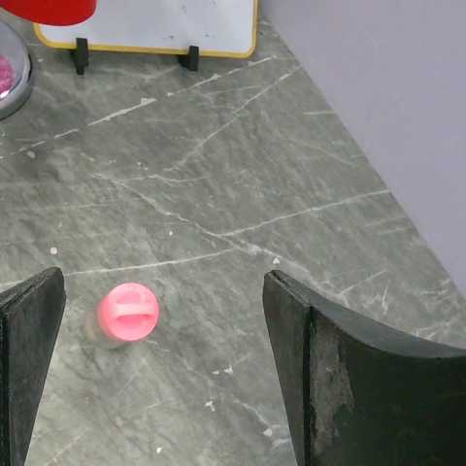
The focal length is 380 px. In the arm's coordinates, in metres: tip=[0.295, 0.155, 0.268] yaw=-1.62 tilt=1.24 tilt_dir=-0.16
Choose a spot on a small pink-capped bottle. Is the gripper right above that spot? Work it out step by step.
Small pink-capped bottle: at (126, 315)
Going straight down, the gripper lands at: (113, 314)
Error right in the picture ≈ 0.009 m
Error up in the picture ≈ 0.000 m
Picture right, in the arm's axes = (cos(yaw), sin(yaw)) = (cos(-1.62), sin(-1.62)) = (-0.049, -0.999)
Picture up, in the arm's axes = (-sin(yaw), cos(yaw)) = (0.999, -0.049)
Move = error right * picture right + error up * picture up = 0.009 * (-0.049, -0.999) + 0.000 * (0.999, -0.049) = (0.000, -0.009) m
Target = tip + move = (0.295, 0.155) + (0.000, -0.009) = (0.295, 0.146) m
Length of the move = sqrt(0.000^2 + (-0.009)^2) = 0.009 m
Lined up (within 0.02 m)? 0.009 < 0.02, so yes
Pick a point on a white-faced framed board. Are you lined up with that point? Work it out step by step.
White-faced framed board: at (146, 26)
Going straight down, the gripper lands at: (113, 314)
Error right in the picture ≈ 0.031 m
Error up in the picture ≈ 0.366 m
Picture right, in the arm's axes = (cos(yaw), sin(yaw)) = (cos(-1.62), sin(-1.62)) = (-0.049, -0.999)
Picture up, in the arm's axes = (-sin(yaw), cos(yaw)) = (0.999, -0.049)
Move = error right * picture right + error up * picture up = 0.031 * (-0.049, -0.999) + 0.366 * (0.999, -0.049) = (0.364, -0.049) m
Target = tip + move = (0.295, 0.155) + (0.364, -0.049) = (0.659, 0.106) m
Length of the move = sqrt(0.364^2 + (-0.049)^2) = 0.367 m
Lined up (within 0.02 m)? 0.367 >= 0.02, so no
